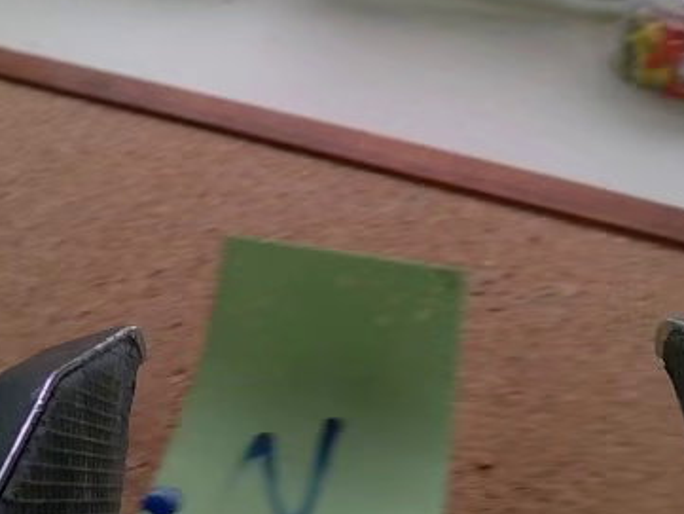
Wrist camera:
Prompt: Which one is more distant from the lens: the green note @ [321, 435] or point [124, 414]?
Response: green note @ [321, 435]

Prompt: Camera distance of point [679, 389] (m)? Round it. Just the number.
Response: 0.10

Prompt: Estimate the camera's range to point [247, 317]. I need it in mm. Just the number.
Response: 152

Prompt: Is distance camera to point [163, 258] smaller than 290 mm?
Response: Yes.

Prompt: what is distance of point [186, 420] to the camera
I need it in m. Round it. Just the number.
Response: 0.15

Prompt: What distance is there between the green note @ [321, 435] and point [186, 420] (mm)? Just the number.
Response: 28

